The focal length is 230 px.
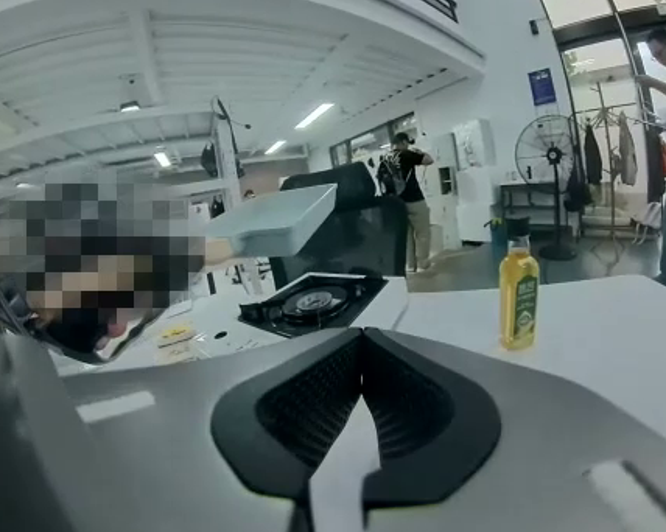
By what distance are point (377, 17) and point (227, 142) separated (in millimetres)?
1608

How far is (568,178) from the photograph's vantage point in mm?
1785

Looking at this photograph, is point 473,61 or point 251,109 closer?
point 473,61

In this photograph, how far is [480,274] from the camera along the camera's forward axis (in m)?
2.106

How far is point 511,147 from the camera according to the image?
2265mm

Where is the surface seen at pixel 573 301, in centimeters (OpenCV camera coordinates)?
(45.6, 9.4, 32.6)

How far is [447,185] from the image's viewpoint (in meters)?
2.932

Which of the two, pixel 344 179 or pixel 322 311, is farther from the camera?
pixel 344 179

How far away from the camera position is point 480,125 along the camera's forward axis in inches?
90.78

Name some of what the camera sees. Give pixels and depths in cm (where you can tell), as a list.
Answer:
- pan [276,224]
- stove [311,301]: 43.7 cm

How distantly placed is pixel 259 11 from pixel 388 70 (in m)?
2.205

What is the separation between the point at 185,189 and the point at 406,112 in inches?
152.37

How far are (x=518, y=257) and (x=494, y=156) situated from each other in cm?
329.7

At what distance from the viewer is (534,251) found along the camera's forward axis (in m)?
2.022

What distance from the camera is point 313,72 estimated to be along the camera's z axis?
2.355 m

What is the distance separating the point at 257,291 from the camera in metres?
1.338

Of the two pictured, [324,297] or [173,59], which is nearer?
[324,297]

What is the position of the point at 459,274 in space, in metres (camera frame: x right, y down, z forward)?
(1.319, 0.127, 2.268)
